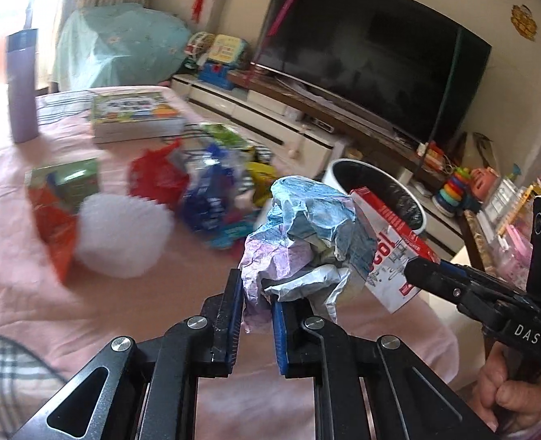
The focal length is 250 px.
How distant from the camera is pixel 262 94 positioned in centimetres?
119.7

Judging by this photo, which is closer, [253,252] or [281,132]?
[253,252]

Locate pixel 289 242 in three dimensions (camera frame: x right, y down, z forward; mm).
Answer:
(7, 8, 93)

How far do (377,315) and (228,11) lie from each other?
2015 mm

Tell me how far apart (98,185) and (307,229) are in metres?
0.221

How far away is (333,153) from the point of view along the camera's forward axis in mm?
1165

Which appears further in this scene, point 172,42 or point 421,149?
point 172,42

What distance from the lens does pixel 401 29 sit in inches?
33.34

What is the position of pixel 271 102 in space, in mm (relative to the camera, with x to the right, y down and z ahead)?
(13, -621, 1227)

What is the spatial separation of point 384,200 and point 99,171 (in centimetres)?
51.0

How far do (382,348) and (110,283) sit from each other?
0.199 meters

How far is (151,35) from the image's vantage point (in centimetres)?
119.4

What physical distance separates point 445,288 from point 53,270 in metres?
0.296

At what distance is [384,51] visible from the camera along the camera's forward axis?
95.6 cm

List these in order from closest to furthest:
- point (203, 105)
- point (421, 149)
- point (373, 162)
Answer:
point (421, 149) < point (373, 162) < point (203, 105)

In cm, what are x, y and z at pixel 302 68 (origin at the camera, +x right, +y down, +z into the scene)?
(19.1, -84.2, 121.9)

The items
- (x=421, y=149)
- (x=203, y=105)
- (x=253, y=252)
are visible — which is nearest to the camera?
(x=253, y=252)

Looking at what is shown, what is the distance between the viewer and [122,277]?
0.181 m

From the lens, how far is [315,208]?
9.4 cm

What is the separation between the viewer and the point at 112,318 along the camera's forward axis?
0.153 meters

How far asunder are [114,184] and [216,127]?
197mm

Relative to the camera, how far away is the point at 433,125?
99.9 centimetres

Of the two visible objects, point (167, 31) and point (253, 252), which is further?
point (167, 31)
